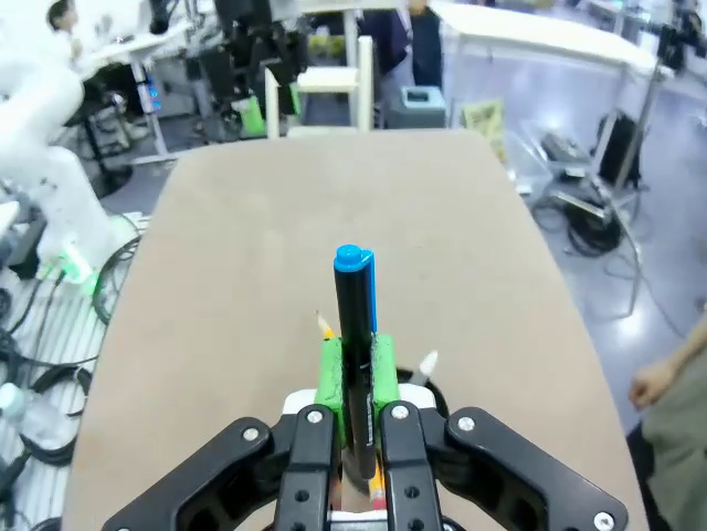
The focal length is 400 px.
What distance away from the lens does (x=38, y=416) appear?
412mm

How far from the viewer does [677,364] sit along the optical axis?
18.13 inches

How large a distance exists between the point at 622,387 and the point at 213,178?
146.1 cm

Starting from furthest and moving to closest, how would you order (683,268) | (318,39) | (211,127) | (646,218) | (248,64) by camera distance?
(318,39) > (211,127) > (646,218) > (683,268) > (248,64)

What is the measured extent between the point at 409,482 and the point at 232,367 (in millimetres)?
367

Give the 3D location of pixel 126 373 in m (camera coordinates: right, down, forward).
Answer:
(-0.263, 0.114, 0.402)

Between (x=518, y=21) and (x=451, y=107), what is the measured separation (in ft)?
1.951

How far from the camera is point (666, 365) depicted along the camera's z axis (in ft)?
1.605

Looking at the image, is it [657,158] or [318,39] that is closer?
[657,158]

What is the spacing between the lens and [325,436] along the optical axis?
9.1cm

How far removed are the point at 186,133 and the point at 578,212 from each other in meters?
2.526

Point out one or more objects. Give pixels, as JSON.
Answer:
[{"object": "blue cap", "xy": [350, 258]}]

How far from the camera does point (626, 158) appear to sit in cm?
149.3

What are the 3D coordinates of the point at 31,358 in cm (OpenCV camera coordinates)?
(-59.2, 15.4, 55.3)

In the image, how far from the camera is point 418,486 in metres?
0.075

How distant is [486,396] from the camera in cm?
37.8

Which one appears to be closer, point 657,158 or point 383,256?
point 383,256

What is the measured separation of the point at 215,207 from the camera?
599 mm
